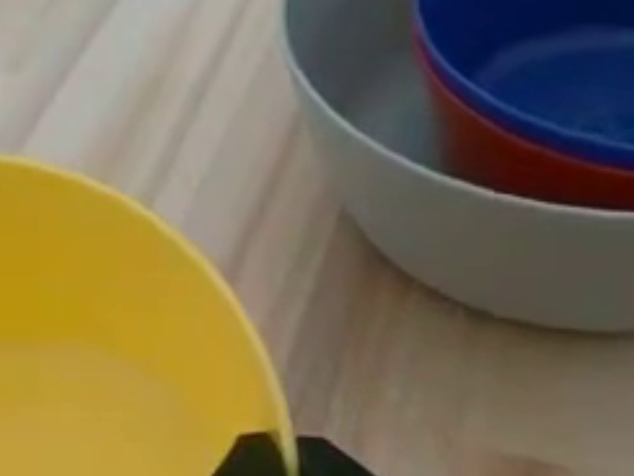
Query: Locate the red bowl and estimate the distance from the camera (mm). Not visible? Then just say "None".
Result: <593, 169>, 184 mm
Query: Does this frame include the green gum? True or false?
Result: False.
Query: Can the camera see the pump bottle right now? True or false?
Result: False.
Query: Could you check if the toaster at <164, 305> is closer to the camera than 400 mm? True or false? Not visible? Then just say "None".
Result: None
